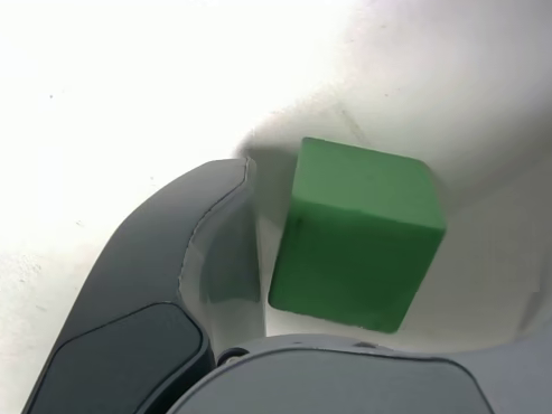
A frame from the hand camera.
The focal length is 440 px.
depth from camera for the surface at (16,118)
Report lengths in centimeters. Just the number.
15.3
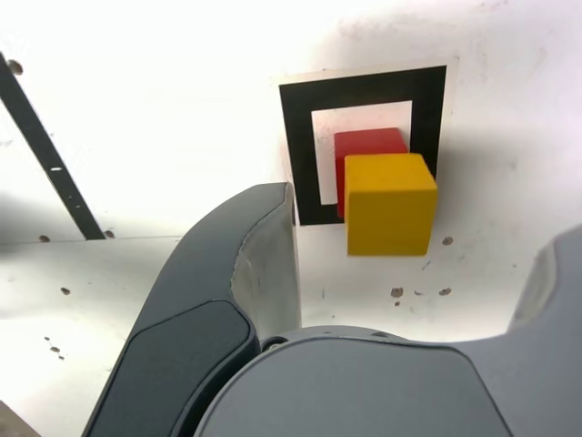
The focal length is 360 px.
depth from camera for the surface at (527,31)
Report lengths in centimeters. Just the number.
18.8
